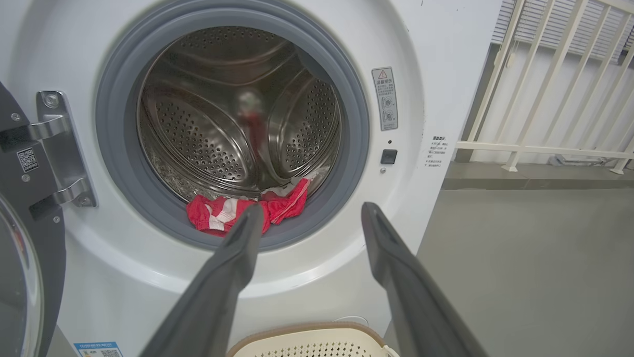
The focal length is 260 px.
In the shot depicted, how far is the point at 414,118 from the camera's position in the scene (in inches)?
13.28

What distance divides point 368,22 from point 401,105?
0.110m

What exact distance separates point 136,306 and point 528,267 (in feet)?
3.577

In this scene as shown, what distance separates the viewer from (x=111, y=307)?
35.5 cm

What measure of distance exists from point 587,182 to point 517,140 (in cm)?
45.6

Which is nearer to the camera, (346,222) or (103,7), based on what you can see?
(103,7)

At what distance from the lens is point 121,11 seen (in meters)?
0.219

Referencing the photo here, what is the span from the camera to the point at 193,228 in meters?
0.355

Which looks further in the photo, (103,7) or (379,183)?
(379,183)

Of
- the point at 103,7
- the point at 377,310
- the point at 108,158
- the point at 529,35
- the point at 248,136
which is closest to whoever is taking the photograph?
the point at 103,7

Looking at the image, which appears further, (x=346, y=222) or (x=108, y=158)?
(x=346, y=222)

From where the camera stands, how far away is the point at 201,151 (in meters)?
0.632

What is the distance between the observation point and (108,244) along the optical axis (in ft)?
1.068

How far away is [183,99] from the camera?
56.2 centimetres

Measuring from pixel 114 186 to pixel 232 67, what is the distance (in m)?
0.349

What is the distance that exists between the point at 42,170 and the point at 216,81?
1.280ft

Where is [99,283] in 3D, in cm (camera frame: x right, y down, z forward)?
(-29.6, 14.3, 33.2)

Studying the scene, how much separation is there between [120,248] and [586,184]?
6.911 ft

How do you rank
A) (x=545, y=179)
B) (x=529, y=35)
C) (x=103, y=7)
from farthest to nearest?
1. (x=545, y=179)
2. (x=529, y=35)
3. (x=103, y=7)

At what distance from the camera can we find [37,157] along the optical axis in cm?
22.3

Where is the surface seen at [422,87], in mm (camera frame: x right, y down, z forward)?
(130, -111, 307)

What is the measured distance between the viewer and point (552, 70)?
1.181 metres

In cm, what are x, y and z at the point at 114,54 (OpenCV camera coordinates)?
(-20.0, -12.2, 23.3)
